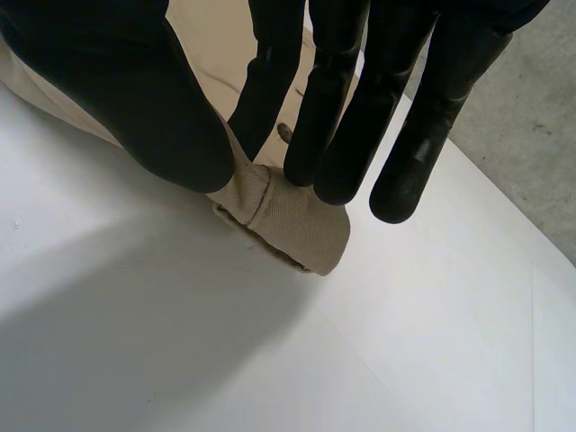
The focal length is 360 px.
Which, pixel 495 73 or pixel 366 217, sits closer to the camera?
pixel 366 217

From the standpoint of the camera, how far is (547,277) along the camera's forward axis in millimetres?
459

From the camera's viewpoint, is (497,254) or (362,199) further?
(497,254)

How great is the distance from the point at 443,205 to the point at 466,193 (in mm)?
108

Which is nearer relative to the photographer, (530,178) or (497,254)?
(497,254)

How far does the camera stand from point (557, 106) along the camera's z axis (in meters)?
0.538

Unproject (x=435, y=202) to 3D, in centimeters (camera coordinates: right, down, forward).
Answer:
(16.7, -1.2, 39.3)

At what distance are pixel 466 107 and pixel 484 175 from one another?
12.1cm

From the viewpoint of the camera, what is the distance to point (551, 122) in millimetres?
549

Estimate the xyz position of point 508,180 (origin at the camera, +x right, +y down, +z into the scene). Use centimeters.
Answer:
(38.5, -5.6, 60.6)

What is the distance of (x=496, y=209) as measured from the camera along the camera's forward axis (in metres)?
0.522

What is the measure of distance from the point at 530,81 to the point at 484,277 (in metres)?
0.386

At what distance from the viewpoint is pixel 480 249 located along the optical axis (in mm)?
376

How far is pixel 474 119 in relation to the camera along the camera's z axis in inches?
23.72

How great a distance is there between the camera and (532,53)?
53.3 cm

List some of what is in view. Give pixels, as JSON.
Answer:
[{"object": "small dark button", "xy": [285, 134]}]

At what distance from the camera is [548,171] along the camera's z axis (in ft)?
1.874

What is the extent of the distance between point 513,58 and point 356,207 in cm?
45.8
